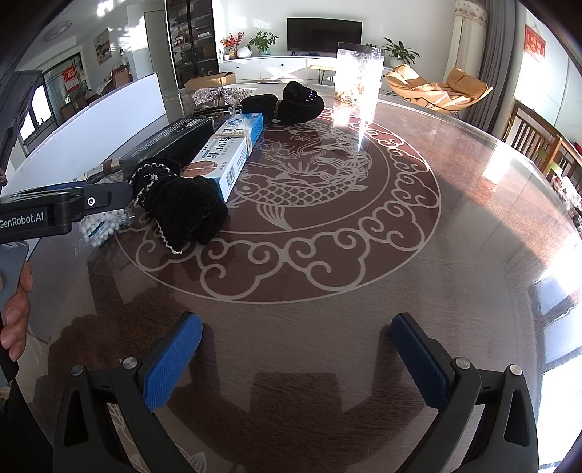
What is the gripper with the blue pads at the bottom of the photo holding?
It isn't holding anything; its two fingers are open and empty.

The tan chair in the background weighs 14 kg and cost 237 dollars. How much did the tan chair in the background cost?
The tan chair cost 237 dollars.

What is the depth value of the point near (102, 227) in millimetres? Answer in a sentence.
The point near (102, 227) lies at roughly 130 millimetres from the camera.

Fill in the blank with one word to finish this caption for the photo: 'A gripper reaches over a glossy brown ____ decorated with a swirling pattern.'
Table

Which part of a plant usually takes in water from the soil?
The roots

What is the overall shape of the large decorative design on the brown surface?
The large decorative design is round.

